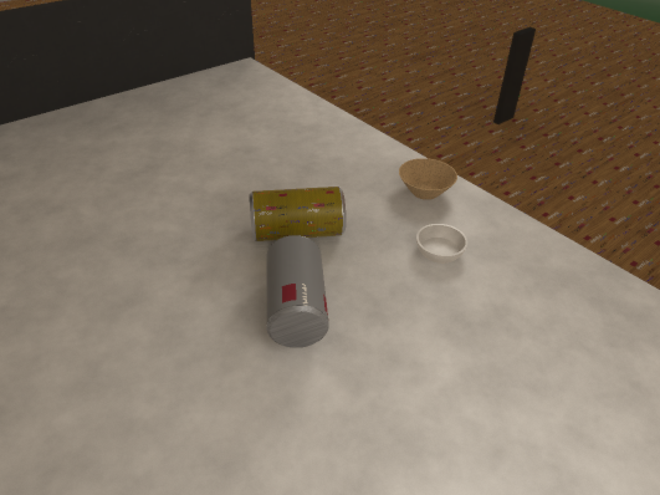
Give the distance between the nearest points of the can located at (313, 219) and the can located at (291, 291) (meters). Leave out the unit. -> 0.047
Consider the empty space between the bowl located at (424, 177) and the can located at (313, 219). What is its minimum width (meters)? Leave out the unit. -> 0.105
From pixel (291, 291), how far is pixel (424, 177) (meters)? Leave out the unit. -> 0.366
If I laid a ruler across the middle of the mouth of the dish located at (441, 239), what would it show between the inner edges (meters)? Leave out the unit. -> 0.062
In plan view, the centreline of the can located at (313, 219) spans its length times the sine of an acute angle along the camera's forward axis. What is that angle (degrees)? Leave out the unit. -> 8
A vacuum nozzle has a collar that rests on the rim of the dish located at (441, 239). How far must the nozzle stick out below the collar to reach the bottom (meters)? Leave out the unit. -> 0.017
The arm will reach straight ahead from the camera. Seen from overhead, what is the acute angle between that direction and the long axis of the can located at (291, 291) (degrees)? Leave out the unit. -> 6
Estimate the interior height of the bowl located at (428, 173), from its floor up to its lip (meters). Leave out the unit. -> 0.029
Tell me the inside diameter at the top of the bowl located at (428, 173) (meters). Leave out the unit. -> 0.084
